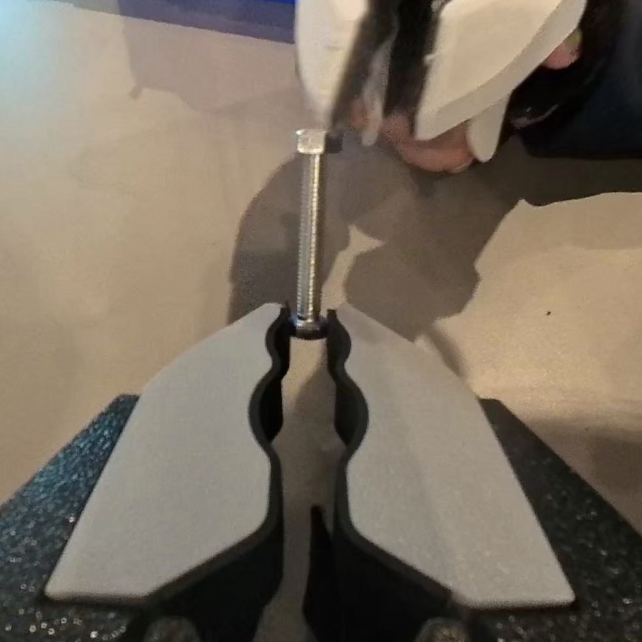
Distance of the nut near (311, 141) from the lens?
0.113 m

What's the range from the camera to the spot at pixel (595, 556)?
0.068 m

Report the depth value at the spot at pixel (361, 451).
0.083 m

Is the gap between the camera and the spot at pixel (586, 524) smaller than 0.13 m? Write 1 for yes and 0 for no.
1

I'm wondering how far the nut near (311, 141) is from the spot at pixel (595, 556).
0.090 m

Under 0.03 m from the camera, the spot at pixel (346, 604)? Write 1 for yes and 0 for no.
0

